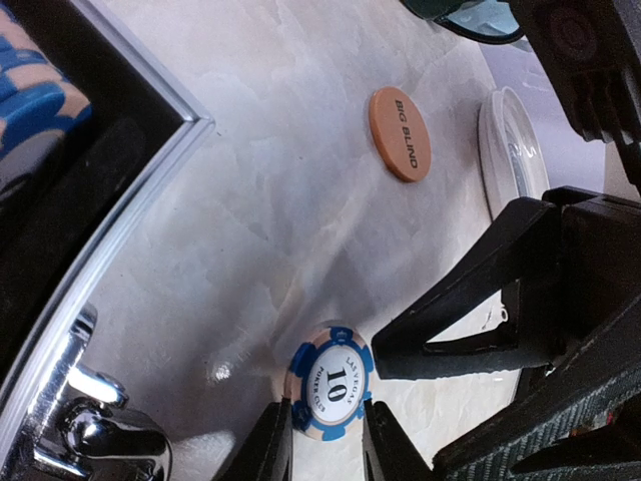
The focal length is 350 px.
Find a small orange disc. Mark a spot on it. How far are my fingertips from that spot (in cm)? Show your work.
Where the fingertips would meet: at (326, 416), depth ~ 9.4 cm
Small orange disc: at (399, 130), depth ~ 15.7 cm
Forward = object depth - fingertip depth = 15.7 - 9.4 = 6.3 cm
Right of the fingertips ~ 3.5 cm
Down from the fingertips ~ -10.2 cm
Distance = sqrt(forward**2 + right**2 + down**2) = sqrt(6.3**2 + 3.5**2 + (-10.2)**2) = 12.5 cm
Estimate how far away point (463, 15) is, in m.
0.208
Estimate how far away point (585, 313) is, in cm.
9.9
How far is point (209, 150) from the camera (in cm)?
9.2
